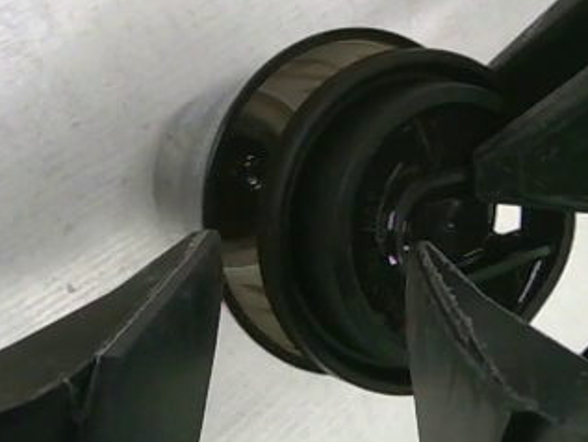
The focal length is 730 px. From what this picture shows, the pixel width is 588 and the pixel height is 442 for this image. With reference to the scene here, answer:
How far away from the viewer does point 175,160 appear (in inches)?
10.18

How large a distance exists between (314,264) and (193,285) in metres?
0.038

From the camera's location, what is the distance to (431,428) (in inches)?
4.37

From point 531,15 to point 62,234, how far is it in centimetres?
22.5

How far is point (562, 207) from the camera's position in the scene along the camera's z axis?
0.529 ft

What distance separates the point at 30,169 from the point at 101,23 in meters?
0.053

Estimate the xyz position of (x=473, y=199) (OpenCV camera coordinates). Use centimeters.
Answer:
(4.5, -0.5, 17.9)

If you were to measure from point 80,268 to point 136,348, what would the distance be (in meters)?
0.164

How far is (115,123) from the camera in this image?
0.818ft

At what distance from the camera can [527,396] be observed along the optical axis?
0.072 metres

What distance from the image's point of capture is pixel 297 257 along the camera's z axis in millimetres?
161

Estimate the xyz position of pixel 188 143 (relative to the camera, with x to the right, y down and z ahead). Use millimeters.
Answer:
(-37, -28, 260)

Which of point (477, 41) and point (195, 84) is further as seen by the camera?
point (477, 41)

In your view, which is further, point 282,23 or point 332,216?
point 282,23

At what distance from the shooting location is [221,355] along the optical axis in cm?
27.7

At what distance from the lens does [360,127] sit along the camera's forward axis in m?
0.158

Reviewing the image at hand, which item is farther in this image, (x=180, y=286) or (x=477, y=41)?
(x=477, y=41)

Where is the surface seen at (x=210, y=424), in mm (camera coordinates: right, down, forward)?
(-31, 75, 279)

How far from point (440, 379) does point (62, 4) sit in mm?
189

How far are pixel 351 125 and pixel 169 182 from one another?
0.114m

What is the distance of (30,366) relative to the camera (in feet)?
0.278

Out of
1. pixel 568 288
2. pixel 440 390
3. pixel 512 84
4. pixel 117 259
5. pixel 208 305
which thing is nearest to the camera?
pixel 440 390

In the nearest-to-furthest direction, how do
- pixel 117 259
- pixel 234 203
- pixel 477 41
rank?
1. pixel 234 203
2. pixel 117 259
3. pixel 477 41
